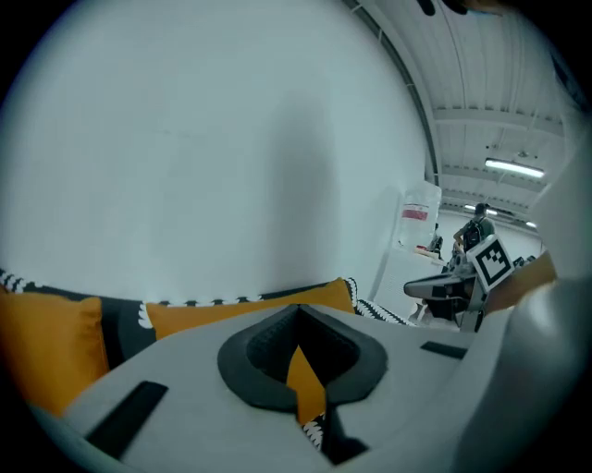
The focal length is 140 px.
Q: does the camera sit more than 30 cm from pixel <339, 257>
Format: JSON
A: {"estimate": true}
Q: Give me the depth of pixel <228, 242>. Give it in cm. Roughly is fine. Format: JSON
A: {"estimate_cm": 32}
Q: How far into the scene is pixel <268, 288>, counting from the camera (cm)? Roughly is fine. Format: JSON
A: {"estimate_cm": 41}
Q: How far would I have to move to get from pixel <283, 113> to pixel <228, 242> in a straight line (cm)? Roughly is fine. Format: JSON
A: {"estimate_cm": 38}
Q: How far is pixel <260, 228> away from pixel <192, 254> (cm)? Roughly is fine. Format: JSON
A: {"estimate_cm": 18}
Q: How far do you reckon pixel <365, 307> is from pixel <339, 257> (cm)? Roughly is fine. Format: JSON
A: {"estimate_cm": 29}
